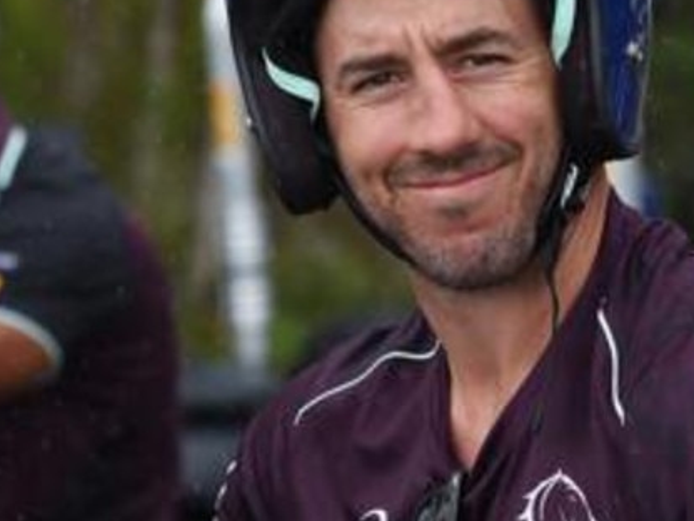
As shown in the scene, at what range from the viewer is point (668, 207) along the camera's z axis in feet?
46.4

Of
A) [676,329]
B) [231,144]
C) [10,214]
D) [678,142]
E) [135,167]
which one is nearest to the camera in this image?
[676,329]

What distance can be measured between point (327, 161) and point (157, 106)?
8086 millimetres

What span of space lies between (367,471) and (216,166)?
756 centimetres

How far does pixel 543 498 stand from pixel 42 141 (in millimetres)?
3194

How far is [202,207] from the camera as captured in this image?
11927 mm

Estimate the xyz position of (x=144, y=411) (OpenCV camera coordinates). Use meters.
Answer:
(-0.32, 0.24, 6.48)

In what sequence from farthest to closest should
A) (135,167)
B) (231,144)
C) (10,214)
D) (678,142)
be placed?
(678,142), (135,167), (231,144), (10,214)

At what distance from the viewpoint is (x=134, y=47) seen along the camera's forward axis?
39.9 feet

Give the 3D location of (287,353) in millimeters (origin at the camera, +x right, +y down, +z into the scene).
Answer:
(-165, 258, 11523)

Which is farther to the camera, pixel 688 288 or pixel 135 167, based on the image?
pixel 135 167

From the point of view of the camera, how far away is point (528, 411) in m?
3.60

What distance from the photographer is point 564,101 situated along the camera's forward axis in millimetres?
3657

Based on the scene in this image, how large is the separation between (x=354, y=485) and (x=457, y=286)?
0.80 ft

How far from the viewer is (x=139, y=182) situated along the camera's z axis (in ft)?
39.2

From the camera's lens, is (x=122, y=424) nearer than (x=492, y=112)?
No

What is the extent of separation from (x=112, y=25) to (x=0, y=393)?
19.7 ft

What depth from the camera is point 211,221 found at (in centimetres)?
1186

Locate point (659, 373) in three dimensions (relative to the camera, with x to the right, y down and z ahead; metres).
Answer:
(0.26, 0.09, 3.47)

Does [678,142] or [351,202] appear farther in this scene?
[678,142]

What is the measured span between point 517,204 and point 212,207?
8.17 metres

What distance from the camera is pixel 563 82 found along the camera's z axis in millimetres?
3657

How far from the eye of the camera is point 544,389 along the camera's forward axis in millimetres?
3600
